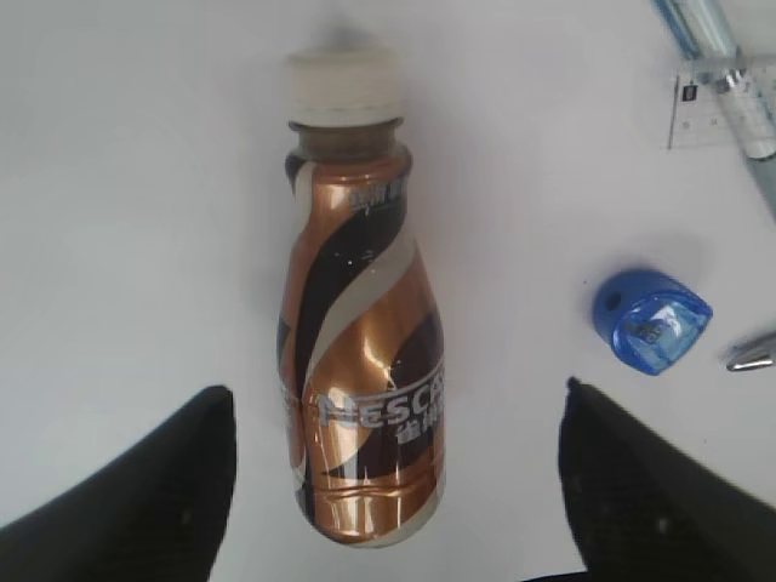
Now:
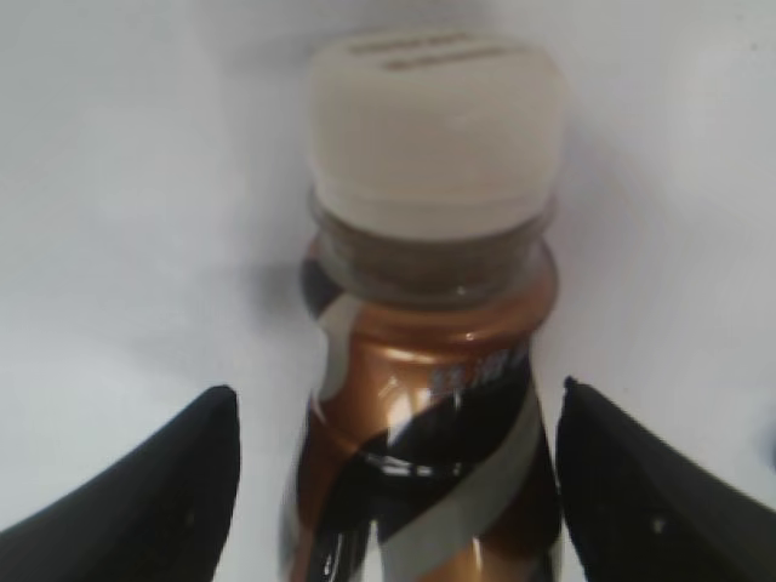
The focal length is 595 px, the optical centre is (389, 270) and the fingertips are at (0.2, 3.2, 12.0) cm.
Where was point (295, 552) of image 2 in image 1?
[288, 331]
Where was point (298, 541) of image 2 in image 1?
[289, 326]
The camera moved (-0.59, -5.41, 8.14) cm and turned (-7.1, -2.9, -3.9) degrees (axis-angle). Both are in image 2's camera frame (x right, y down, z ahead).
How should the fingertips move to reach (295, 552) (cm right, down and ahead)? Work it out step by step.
Match in image 1: (288, 331)
Lens distortion: small
Corrected for the turn = (288, 331) rotated by (7.1, 2.9, 3.9) degrees = (318, 251)
Disparity in y = 251 - 552 = -301 px
Pixels from centre = 251 - 270 = -19 px
Depth = (focal length * move down - pixels from centre * move ahead) / disparity = (595 * (-5.41) - (-19) * 8.14) / (-301) = (-3218.95 - (-154.66)) / (-301) = -3064.29 / (-301) = 10.2 cm
Right of the camera = (x - centre x) * depth / focal length = (295 - 389) * 10.2 / 595 = -1.6 cm
Down from the camera = (y - centre y) * depth / focal length = (552 - 270) * 10.2 / 595 = 4.8 cm
Offset = (right, down, depth) - fingertips = (-1.6, 4.8, 10.2) - (0.2, 3.2, 12.0) = (-1.8, 1.6, -1.8) cm
Between the fingers? yes
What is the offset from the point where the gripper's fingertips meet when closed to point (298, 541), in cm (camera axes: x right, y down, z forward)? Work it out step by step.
Match in image 1: (289, 326)
Lens distortion: small
Corrected for the turn = (289, 326) rotated by (7.1, 2.9, 3.9) degrees = (319, 246)
Disparity in y = 246 - 541 = -295 px
Pixels from centre = 246 - 270 = -24 px
Depth = (focal length * move down - pixels from centre * move ahead) / disparity = (595 * (-5.41) - (-24) * 8.14) / (-295) = (-3218.95 - (-195.36)) / (-295) = -3023.59 / (-295) = 10.2 cm
Right of the camera = (x - centre x) * depth / focal length = (298 - 389) * 10.2 / 595 = -1.6 cm
Down from the camera = (y - centre y) * depth / focal length = (541 - 270) * 10.2 / 595 = 4.6 cm
Offset = (right, down, depth) - fingertips = (-1.6, 4.6, 10.2) - (0.2, 3.2, 12.0) = (-1.8, 1.4, -1.8) cm
Between the fingers? yes
